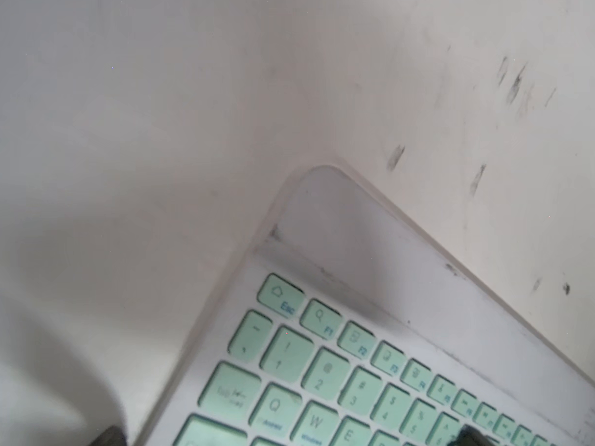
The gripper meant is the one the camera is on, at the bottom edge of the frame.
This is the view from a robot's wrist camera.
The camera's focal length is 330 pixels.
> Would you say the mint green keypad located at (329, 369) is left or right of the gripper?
right
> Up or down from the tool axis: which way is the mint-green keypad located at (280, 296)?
up
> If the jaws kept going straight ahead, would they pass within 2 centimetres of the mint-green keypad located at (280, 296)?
no
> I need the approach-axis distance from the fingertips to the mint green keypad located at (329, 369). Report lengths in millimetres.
24
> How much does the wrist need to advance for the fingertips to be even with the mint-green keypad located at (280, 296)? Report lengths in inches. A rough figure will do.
1
